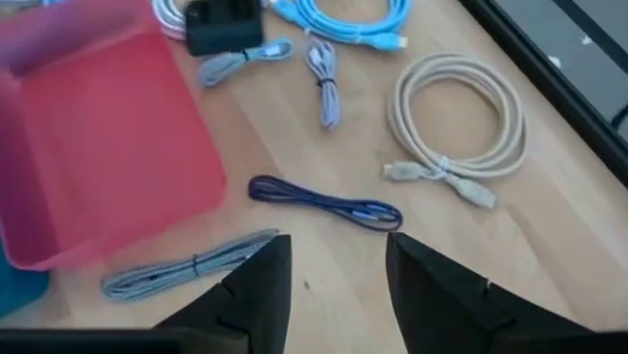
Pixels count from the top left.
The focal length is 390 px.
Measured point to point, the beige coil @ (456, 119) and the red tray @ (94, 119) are 39.2 centimeters apart.
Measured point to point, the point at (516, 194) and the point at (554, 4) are 154.4 centimeters apart.
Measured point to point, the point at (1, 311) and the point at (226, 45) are 30.8 centimeters apart.
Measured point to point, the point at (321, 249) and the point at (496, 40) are 32.0 centimeters apart.
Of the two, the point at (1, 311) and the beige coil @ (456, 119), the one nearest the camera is the point at (1, 311).
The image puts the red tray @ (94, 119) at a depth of 41.2 centimeters.
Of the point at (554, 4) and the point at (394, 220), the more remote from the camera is the point at (554, 4).
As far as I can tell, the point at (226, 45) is 27.8 centimeters from the camera.
